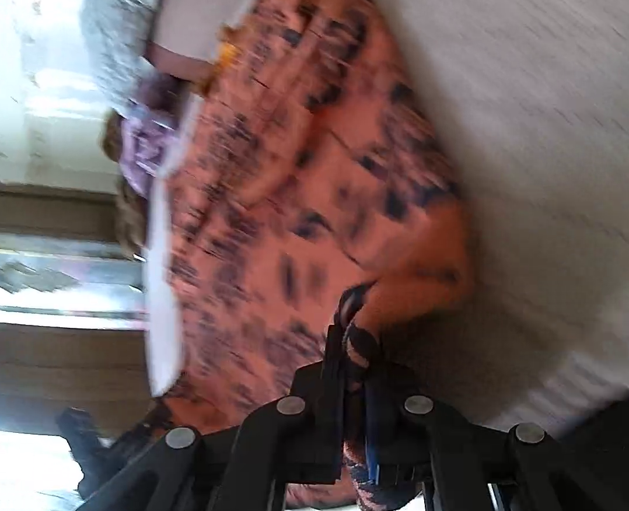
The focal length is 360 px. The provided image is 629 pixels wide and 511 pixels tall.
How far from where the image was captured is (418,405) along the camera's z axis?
0.268 feet

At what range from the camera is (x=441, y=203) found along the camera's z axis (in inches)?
5.10

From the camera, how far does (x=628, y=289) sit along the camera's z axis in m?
0.074

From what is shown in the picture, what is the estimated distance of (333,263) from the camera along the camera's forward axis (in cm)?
19.2

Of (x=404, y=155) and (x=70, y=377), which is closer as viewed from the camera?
(x=404, y=155)

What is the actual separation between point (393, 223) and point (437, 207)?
28mm

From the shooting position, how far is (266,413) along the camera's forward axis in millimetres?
81

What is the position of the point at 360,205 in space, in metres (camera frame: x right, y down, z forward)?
(0.023, -0.025, 0.178)

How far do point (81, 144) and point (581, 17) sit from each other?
5.662ft

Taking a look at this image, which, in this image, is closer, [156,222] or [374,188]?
[374,188]

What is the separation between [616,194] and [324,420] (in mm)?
105

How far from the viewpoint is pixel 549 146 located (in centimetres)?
9.6

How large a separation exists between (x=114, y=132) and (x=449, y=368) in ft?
4.025

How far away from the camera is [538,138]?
0.100 meters

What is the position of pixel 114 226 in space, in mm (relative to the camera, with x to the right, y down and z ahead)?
(-849, -110, 1352)

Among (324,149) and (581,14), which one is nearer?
(581,14)

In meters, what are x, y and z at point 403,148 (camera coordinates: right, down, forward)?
(0.039, -0.047, 0.150)

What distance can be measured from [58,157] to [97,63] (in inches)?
38.05

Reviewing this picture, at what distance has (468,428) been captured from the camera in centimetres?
7.1

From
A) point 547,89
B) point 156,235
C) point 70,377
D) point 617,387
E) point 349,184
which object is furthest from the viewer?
point 70,377

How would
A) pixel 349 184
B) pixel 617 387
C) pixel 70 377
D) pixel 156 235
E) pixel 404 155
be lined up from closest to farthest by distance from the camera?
pixel 617 387 → pixel 404 155 → pixel 349 184 → pixel 156 235 → pixel 70 377

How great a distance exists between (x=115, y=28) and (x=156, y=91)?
213mm

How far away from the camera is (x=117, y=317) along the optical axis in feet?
4.146
